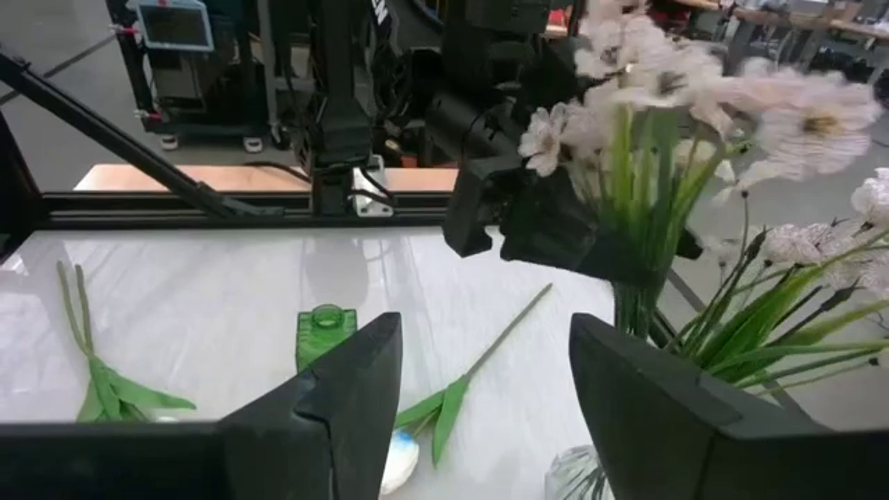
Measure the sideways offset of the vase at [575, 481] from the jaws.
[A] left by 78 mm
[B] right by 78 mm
B

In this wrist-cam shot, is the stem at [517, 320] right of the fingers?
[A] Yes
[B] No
A

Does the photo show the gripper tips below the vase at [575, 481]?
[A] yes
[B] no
B

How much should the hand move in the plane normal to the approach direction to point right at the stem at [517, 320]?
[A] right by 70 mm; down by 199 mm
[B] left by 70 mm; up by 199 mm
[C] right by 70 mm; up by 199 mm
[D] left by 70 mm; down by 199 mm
A

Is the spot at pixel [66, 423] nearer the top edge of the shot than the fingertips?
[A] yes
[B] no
B

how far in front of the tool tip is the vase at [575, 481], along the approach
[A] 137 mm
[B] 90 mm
A

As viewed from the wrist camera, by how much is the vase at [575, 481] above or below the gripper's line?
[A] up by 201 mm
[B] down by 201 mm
B

